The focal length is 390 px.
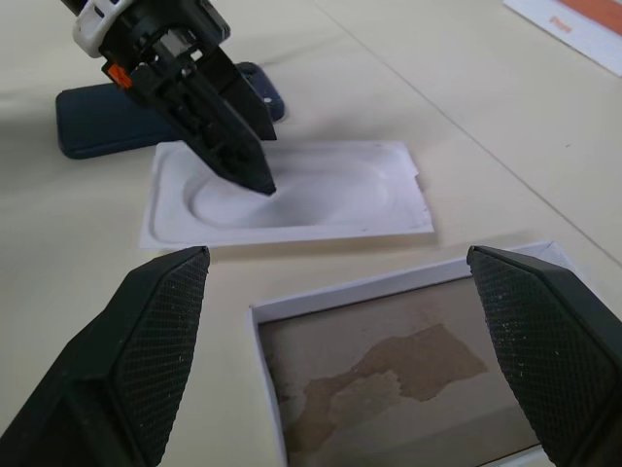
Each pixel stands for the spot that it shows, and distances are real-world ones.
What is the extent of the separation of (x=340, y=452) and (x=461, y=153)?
0.23m

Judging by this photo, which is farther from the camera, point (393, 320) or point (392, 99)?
point (392, 99)

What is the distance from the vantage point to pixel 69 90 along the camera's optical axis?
0.29 meters

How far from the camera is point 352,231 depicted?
0.757 feet

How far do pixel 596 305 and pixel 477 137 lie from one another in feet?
0.89

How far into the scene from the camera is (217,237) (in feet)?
0.72

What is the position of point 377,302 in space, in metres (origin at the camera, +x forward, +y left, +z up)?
(0.203, -0.038, -0.036)

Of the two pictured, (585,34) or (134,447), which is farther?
(585,34)

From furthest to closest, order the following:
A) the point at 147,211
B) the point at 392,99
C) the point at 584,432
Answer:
1. the point at 392,99
2. the point at 147,211
3. the point at 584,432

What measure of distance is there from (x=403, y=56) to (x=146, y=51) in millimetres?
290

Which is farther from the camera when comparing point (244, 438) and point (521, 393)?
point (244, 438)

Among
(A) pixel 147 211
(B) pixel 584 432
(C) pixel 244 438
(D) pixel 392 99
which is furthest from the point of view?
(D) pixel 392 99

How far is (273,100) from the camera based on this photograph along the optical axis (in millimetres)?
297

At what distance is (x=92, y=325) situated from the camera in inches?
2.51

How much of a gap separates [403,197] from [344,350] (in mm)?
115

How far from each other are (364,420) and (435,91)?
0.963ft

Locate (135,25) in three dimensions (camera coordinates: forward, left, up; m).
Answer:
(0.172, 0.077, 0.094)

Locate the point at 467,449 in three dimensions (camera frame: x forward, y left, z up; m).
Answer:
(0.161, -0.069, -0.092)

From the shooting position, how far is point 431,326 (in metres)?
0.20

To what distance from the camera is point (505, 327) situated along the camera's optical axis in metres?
0.08

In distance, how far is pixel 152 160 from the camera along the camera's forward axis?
260mm

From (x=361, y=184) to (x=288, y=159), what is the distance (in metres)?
0.05

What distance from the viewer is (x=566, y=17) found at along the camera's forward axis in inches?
16.81
